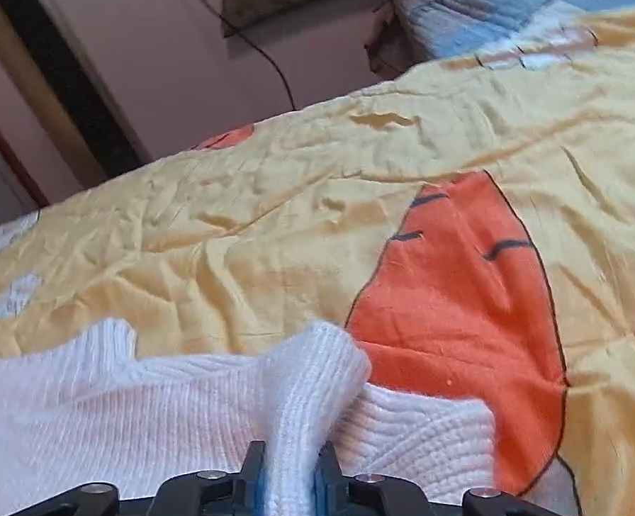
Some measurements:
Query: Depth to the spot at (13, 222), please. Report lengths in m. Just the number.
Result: 0.572
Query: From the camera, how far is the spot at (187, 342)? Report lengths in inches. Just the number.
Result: 9.5
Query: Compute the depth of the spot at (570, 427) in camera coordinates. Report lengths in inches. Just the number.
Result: 5.1
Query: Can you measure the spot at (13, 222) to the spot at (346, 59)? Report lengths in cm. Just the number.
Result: 81.7
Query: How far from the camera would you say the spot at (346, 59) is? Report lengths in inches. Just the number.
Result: 44.8
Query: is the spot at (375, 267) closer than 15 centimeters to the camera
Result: no
